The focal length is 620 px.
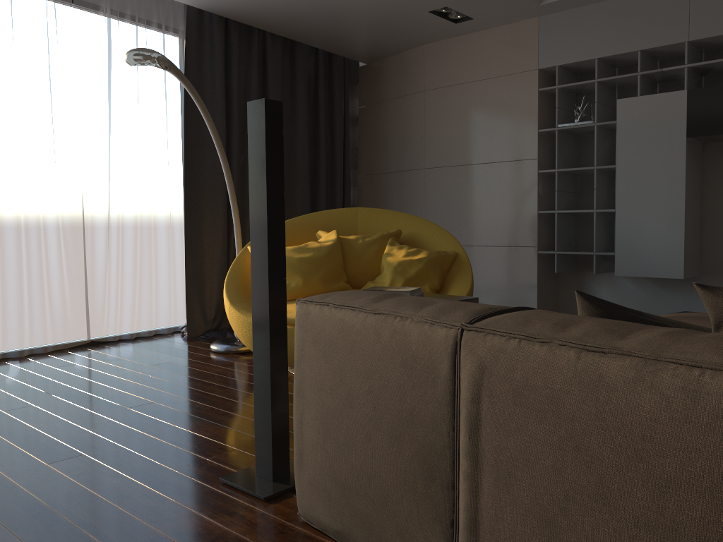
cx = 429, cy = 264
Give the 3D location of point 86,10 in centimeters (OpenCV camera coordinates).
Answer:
(-245, -182, 444)

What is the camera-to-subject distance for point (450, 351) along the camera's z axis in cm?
126

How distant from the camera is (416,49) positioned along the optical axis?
565cm

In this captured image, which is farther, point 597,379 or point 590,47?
point 590,47

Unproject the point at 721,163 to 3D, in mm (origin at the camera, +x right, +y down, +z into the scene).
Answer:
(2078, -724, 4428)

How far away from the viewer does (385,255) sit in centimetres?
391

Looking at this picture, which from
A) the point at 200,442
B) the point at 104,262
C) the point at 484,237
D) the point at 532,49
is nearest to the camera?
the point at 200,442

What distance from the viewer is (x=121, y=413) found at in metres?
2.89

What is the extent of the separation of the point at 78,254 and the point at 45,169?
624 millimetres

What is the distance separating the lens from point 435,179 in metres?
5.57

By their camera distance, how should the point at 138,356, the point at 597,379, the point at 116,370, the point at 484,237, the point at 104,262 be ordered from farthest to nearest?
the point at 484,237
the point at 104,262
the point at 138,356
the point at 116,370
the point at 597,379

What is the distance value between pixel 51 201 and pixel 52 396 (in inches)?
66.6

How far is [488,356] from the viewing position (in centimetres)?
118

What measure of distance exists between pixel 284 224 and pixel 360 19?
337 centimetres

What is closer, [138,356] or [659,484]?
[659,484]

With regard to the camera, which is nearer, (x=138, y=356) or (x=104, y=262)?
(x=138, y=356)

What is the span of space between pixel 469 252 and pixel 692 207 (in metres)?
1.84

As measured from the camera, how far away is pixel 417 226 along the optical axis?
426 centimetres

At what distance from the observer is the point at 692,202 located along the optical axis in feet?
14.3

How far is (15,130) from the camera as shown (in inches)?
159

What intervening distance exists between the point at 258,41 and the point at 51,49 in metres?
1.63

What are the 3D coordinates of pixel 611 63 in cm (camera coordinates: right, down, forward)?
(139, -153, 473)

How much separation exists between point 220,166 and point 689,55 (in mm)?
3563
